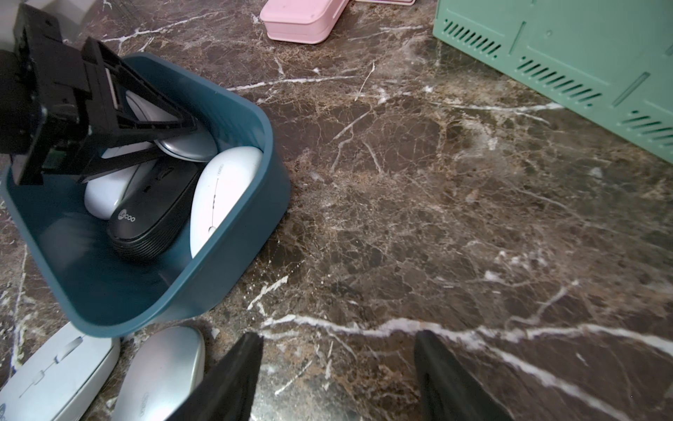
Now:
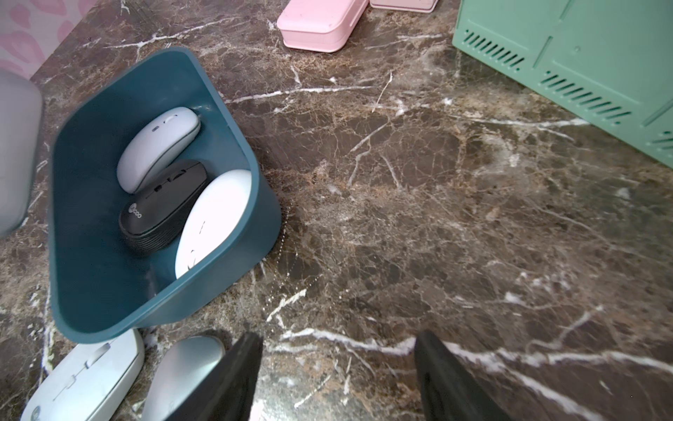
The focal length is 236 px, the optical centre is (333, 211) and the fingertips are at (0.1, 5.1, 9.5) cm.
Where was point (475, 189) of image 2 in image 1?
[455, 172]
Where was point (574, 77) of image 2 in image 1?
[547, 61]
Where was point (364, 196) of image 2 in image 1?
[346, 183]
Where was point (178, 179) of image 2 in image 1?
[168, 176]
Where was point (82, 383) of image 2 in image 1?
[51, 379]
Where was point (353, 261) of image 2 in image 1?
[336, 246]
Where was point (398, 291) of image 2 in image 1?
[380, 274]
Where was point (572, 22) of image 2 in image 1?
[543, 8]
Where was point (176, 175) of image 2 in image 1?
[164, 174]
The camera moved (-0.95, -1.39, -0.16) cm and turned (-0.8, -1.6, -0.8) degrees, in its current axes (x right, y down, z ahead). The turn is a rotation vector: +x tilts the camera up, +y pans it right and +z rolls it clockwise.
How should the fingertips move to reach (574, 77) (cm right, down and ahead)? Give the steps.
In image 1: (547, 61)
Lens distortion: small, but non-square pixels can throw off triangulation
Depth by eye ≈ 17.7 cm
Right of the camera ≈ 18.1 cm
Down from the camera ≈ -9.4 cm
From the fingertips = (right, down, depth) - fingertips = (18.1, -9.4, 17.7) - (0.1, 5.1, 9.5) = (18.0, -14.5, 8.2) cm
Between the fingers? no
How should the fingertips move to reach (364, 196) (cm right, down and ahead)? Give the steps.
In image 1: (346, 183)
Lens distortion: small
With the camera's turn undone = (346, 183) rotated by (0.8, 1.6, 0.8) degrees = (353, 180)
Disparity in y = 180 - 196 = -16 px
Pixels from centre = 180 - 211 = -31 px
Depth = (focal length × move down - pixels from centre × move ahead) / disparity = (236 × (-1.39) - (-31) × (-0.16)) / (-16) = (-328.04 - 4.96) / (-16) = -333 / (-16) = 20.8 cm
Right of the camera = (x - centre x) × depth / focal length = (364 - 333) × 20.8 / 236 = 2.7 cm
Down from the camera = (y - centre y) × depth / focal length = (196 - 211) × 20.8 / 236 = -1.3 cm
From the fingertips = (right, down, depth) - fingertips = (2.7, -1.3, 20.8) - (0.1, 5.1, 9.5) = (2.6, -6.4, 11.3) cm
Between the fingers? no
